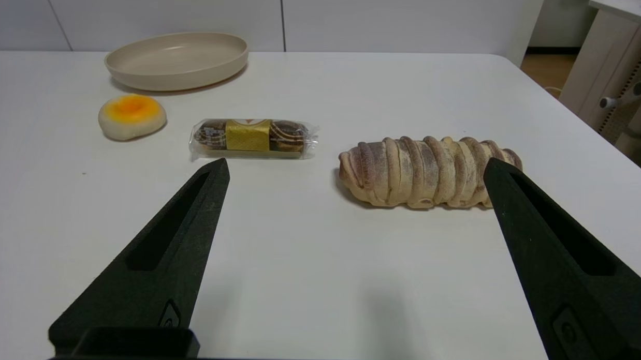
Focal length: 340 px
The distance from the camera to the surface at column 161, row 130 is 404 mm.
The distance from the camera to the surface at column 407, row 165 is 274 mm.
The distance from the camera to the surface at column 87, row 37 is 629 mm.
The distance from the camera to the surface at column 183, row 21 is 610 mm.
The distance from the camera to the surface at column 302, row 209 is 297 mm.
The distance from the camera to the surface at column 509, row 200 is 110 mm.
